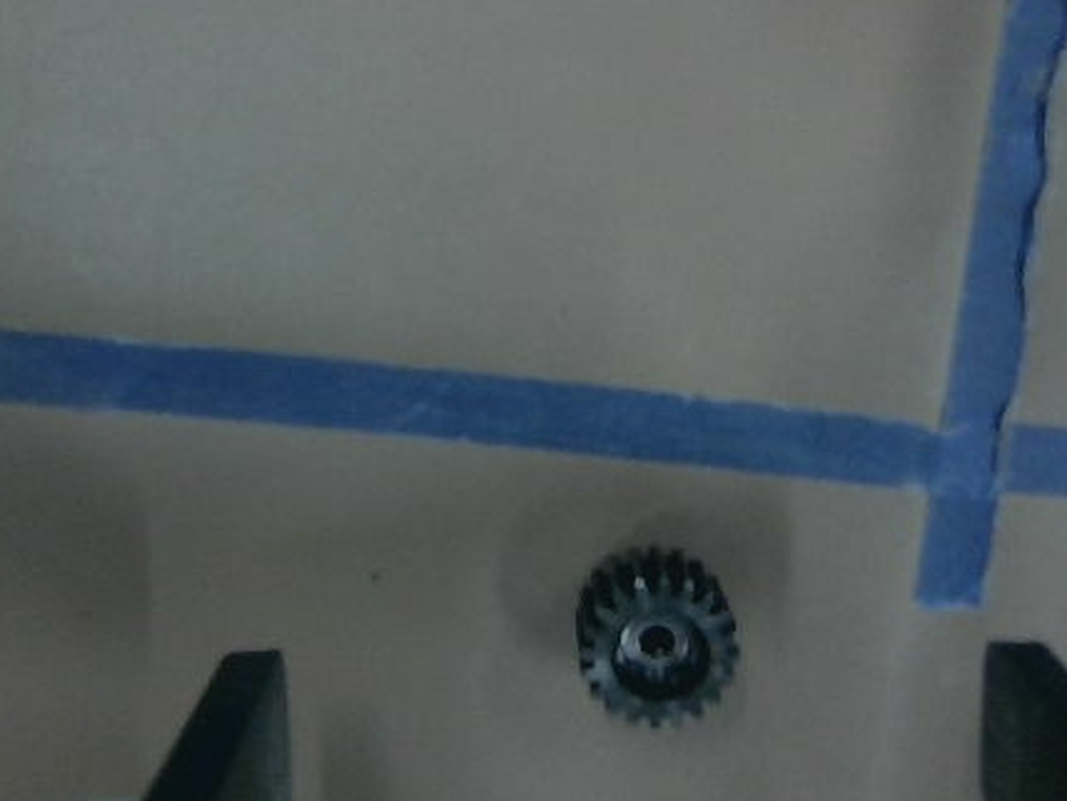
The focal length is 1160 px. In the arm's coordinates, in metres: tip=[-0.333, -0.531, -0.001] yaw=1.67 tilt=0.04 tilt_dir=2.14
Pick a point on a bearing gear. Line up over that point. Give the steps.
Bearing gear: at (659, 640)
Going straight down, the gripper lands at: (627, 671)
Error right in the picture: about 0.004 m
Error up in the picture: about 0.005 m
Picture right, in the arm's axes = (cos(yaw), sin(yaw)) = (cos(1.67), sin(1.67)) = (-0.099, 0.995)
Picture up, in the arm's axes = (-sin(yaw), cos(yaw)) = (-0.995, -0.099)
Move = error right * picture right + error up * picture up = 0.004 * (-0.099, 0.995) + 0.005 * (-0.995, -0.099) = (-0.005, 0.003) m
Target = tip + move = (-0.333, -0.531) + (-0.005, 0.003) = (-0.338, -0.528) m
Distance to move = sqrt((-0.005)^2 + 0.003^2) = 0.006 m
Already lined up (within 0.02 m)? 0.006 < 0.02, so yes
